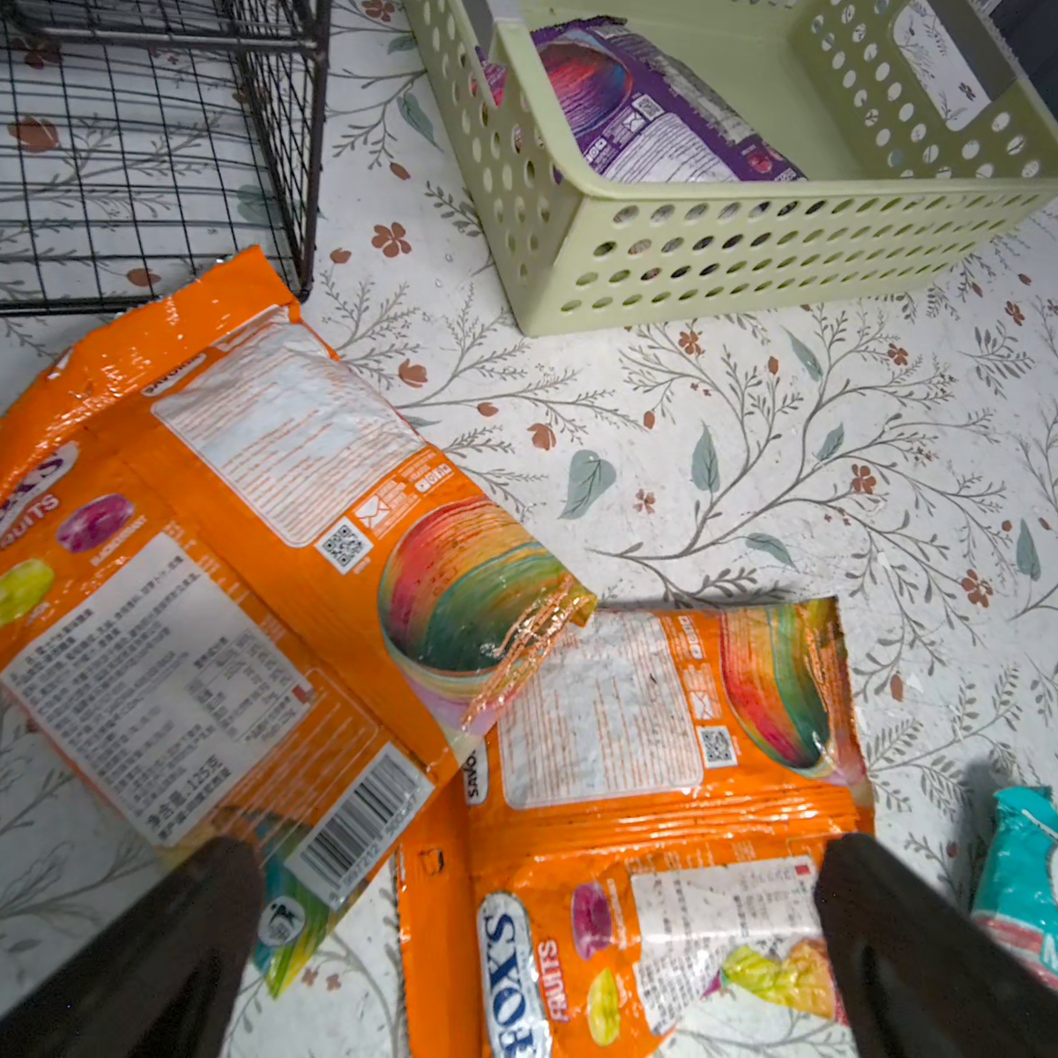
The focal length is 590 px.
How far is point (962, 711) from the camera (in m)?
0.26
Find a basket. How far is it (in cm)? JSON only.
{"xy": [610, 255], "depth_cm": 21.3}
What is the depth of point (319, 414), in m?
0.18
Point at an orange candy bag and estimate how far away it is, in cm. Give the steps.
Location: (251, 600)
Edge pixels: (37, 380), (430, 791)
Size in pixels = √((430 - 37)² + (791 - 380)²) = 569 px
True size ≈ 15.0 cm
Distance = focal length × true size / size in pixels = 590 × 15.0 / 569 = 15.6 cm
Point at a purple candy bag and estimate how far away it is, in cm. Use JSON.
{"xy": [657, 130], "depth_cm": 26.7}
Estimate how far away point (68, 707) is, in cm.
14.6
